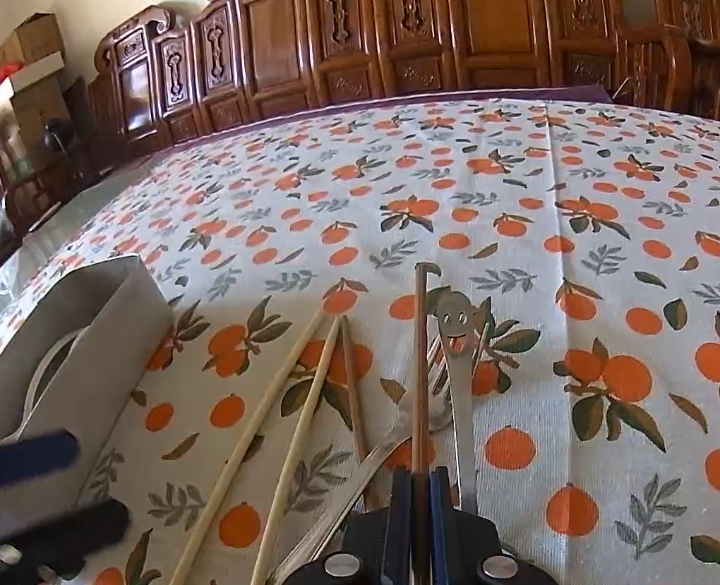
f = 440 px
The camera is separated from pixel (449, 578) by 7 cm.
The photo places pixel (601, 94) at a depth of 91 cm.
Pixel (325, 76) has a depth from the camera of 128 cm.
Of pixel (119, 563) and pixel (320, 72), the one sitting further away is pixel (320, 72).
Relative to the camera, pixel (457, 576) sits at a depth of 7 cm.
Straight-line distance, pixel (457, 576) to pixel (158, 219): 53 cm.
The estimated distance from pixel (119, 563) to pixel (601, 94) is 123 cm.
